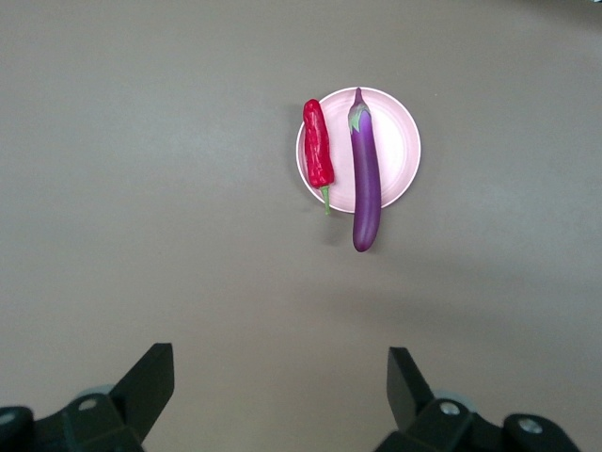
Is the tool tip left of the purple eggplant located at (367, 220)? Yes.
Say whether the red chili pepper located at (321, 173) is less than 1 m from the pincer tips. Yes.
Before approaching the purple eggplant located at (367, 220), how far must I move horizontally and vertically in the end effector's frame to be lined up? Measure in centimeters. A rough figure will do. 11 cm right, 4 cm up.
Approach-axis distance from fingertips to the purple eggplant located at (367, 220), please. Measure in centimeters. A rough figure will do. 39 cm.
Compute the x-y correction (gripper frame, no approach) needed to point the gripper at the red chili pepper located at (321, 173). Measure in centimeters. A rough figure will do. 4 cm right, 11 cm up.
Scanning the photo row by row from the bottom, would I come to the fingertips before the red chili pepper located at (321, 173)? Yes.
